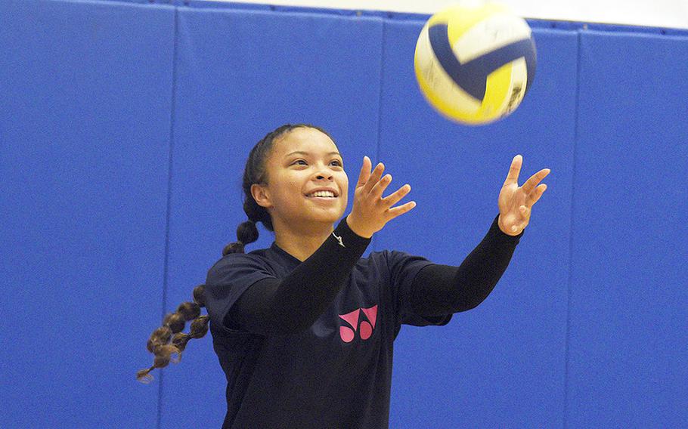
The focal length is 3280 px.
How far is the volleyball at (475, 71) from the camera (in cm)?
695.2
